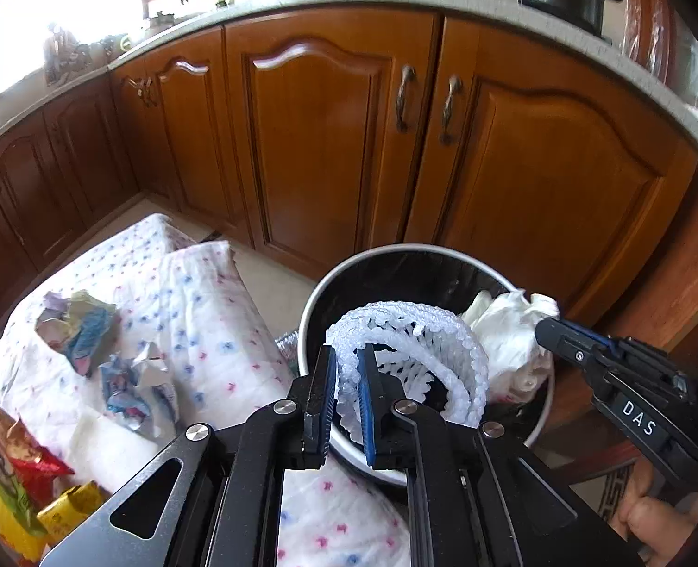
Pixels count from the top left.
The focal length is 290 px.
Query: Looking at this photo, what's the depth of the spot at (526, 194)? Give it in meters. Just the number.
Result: 0.364
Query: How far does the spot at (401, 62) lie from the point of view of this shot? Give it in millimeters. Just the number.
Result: 319
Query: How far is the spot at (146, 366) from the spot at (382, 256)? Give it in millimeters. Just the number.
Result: 203
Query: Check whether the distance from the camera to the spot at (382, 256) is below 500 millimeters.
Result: yes
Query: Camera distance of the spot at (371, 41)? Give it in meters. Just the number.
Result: 0.314
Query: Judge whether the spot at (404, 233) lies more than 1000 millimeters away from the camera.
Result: no
